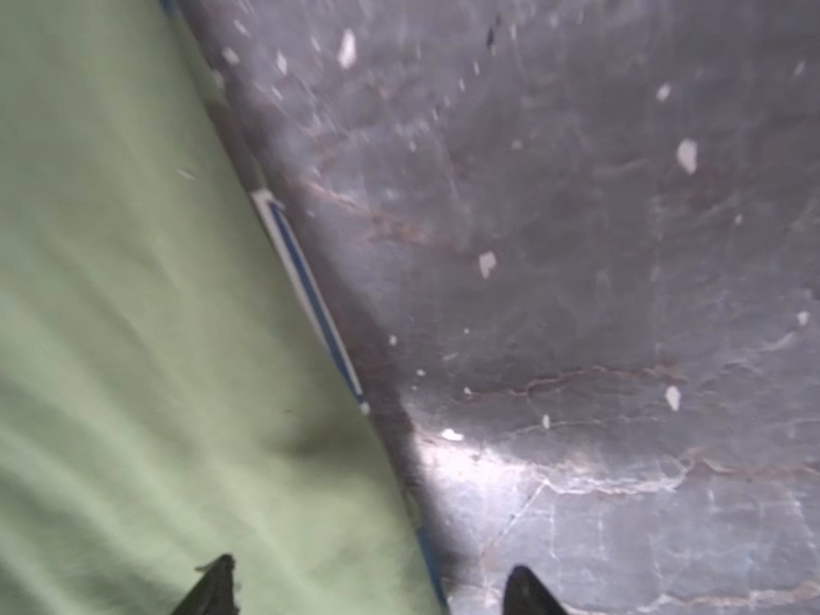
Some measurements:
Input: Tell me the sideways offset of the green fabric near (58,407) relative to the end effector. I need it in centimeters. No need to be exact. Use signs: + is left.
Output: 9
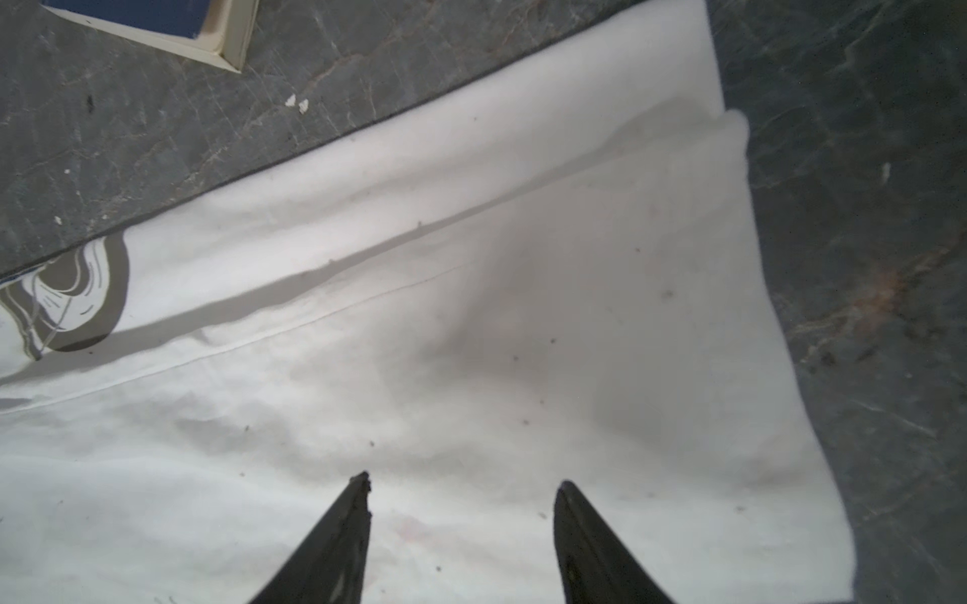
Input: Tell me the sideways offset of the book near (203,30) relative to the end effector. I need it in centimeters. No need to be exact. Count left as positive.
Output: 11
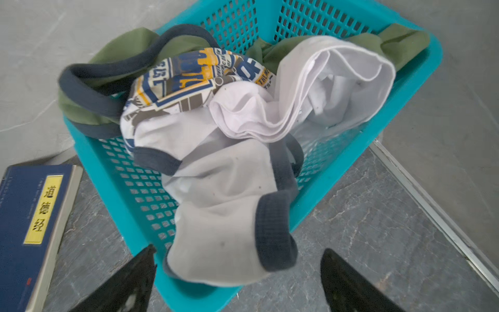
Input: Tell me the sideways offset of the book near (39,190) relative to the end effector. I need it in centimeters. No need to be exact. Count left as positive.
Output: 31
